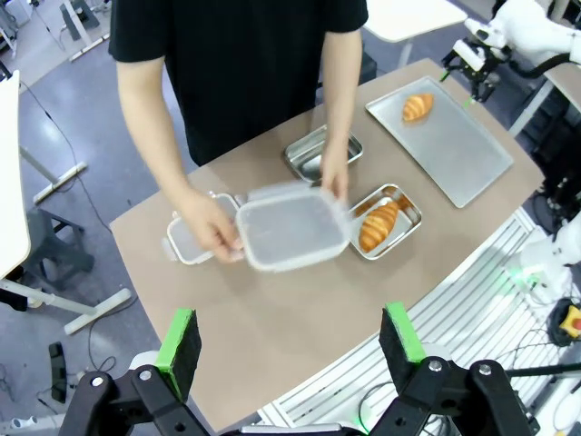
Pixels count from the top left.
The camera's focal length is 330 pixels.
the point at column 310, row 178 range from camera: 0.84 metres.
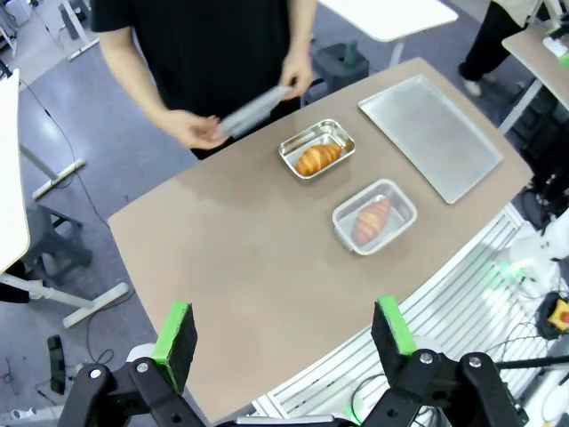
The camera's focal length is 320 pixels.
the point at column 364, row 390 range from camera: 0.75 metres.
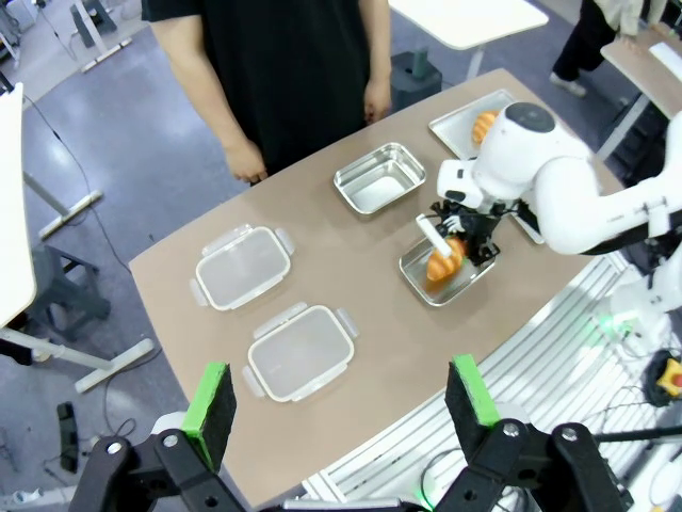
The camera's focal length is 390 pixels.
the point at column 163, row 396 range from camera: 1.50 metres.
